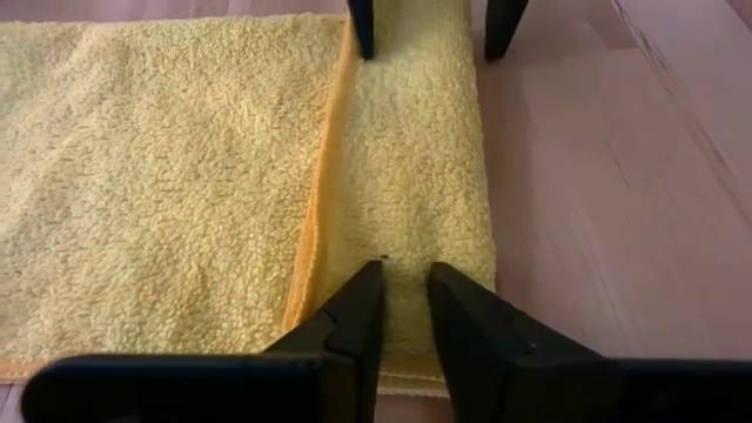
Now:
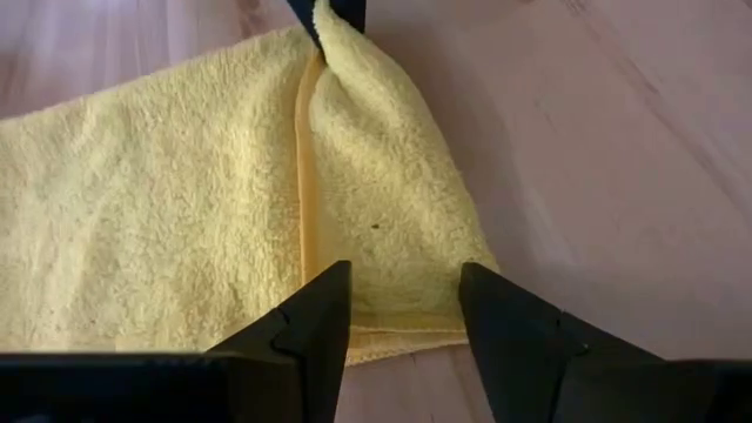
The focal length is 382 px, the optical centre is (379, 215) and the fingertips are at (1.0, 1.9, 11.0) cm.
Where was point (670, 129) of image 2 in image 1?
[733, 195]
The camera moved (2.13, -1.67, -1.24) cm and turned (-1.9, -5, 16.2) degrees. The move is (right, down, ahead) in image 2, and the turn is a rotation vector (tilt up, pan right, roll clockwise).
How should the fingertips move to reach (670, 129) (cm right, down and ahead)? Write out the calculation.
In image 1: (733, 195)
Lens distortion: small
With the camera's turn undone = (733, 195) rotated by (1.9, 5, -16.2) degrees = (779, 67)
Shift in x = 779 - 670 = 109 px
Pixels from centre = 779 - 379 = 400 px
Depth = (focal length * move right - pixels from centre * move ahead) / shift = (382 * 2.13 - 400 * (-1.24)) / 109 = (813.66 - (-496)) / 109 = 1309.66 / 109 = 12.0 cm
Right of the camera ≈ 9.3 cm
Down from the camera ≈ -2.7 cm
From the fingertips = (right, down, depth) - fingertips = (9.3, -2.7, 12.0) - (1.0, 1.9, 11.0) = (8.3, -4.6, 1.0) cm
Between the fingers? no
